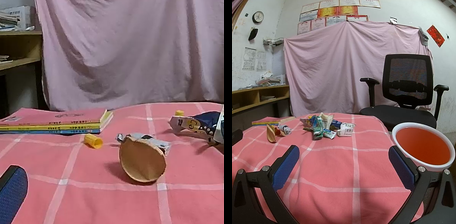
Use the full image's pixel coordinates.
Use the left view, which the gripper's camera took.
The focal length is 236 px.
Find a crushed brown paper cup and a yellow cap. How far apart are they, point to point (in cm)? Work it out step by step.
Crushed brown paper cup: at (142, 162), depth ≈ 23.7 cm
Yellow cap: at (93, 141), depth ≈ 31.8 cm
Offset across the image ≈ 6.1 cm
Depth offset = 31.8 − 23.7 = 8.1 cm
Total distance = √(offset across the image² + depth offset²) = √(6.1² + 8.1²) = 10.1 cm
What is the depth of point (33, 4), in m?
1.142
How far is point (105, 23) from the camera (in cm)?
114.2
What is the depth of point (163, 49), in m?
1.145
